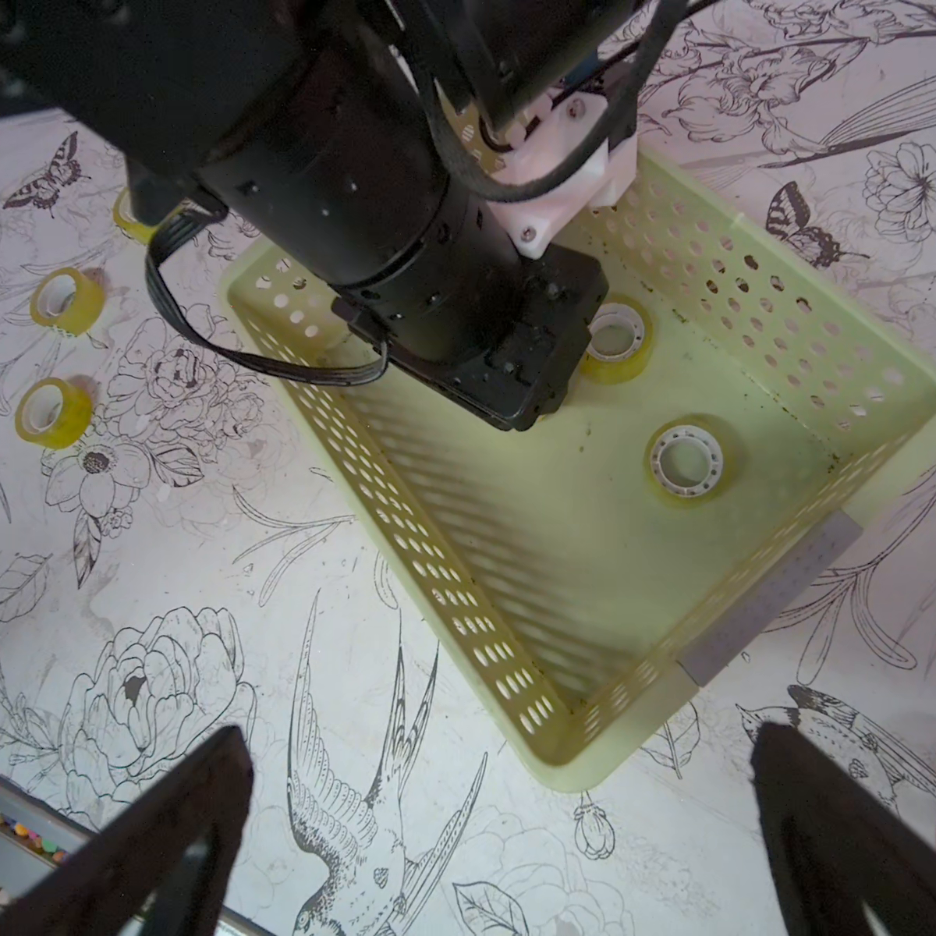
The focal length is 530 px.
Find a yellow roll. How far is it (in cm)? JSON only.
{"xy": [51, 417], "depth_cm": 39.7}
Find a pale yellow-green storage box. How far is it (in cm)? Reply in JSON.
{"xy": [592, 593], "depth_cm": 28.2}
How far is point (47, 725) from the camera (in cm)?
32.9
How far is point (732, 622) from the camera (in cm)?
19.1
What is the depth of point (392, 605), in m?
0.304
